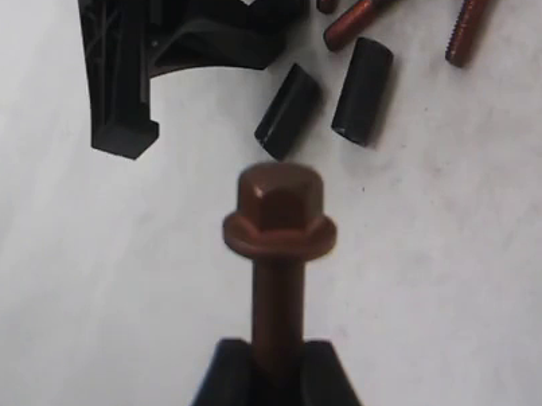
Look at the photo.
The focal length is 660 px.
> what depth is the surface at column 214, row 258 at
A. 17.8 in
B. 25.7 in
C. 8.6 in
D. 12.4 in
D.
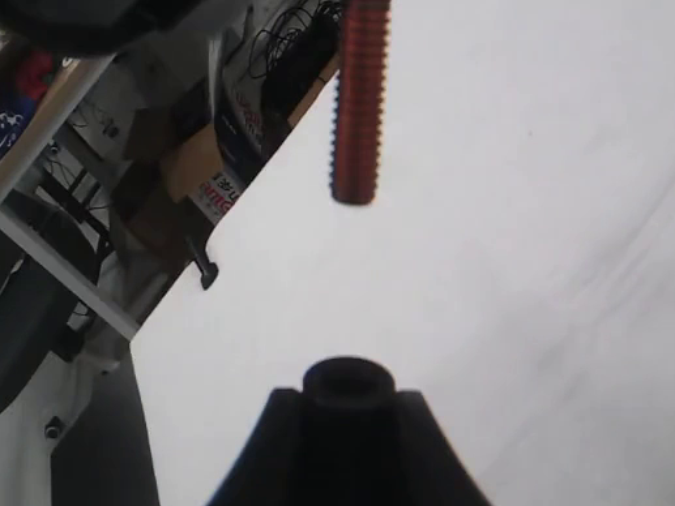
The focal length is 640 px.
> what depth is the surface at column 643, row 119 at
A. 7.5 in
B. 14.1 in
B.
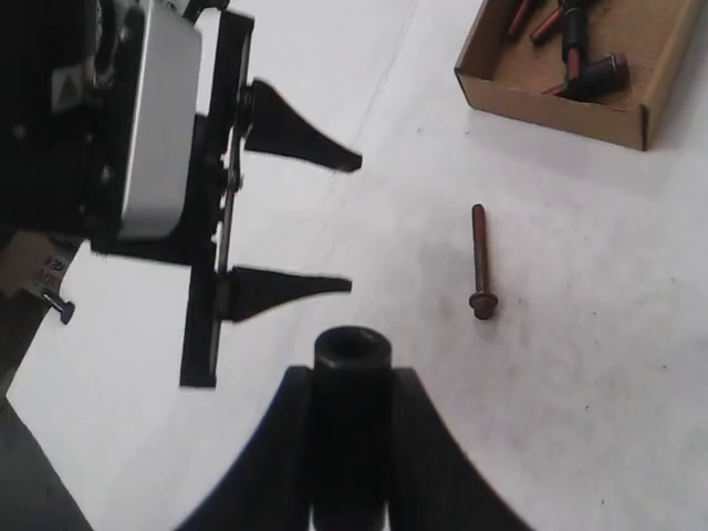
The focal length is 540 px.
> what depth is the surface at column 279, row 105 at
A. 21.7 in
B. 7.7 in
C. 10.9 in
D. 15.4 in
C.
